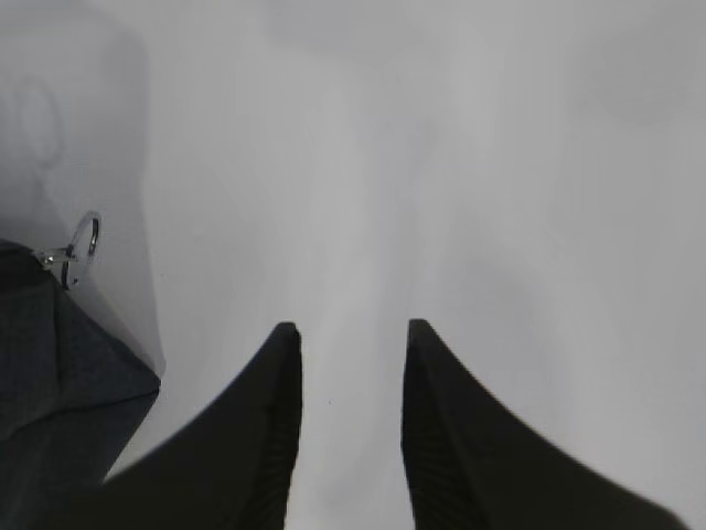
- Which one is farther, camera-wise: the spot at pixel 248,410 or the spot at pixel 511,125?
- the spot at pixel 511,125
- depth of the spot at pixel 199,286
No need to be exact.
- around 27 centimetres
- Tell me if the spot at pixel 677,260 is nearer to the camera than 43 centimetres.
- yes
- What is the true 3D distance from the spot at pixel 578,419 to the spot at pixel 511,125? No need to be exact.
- around 17 centimetres
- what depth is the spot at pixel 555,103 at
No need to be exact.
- around 30 centimetres
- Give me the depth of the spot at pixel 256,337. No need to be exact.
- around 28 centimetres
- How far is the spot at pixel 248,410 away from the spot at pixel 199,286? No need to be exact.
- around 20 centimetres
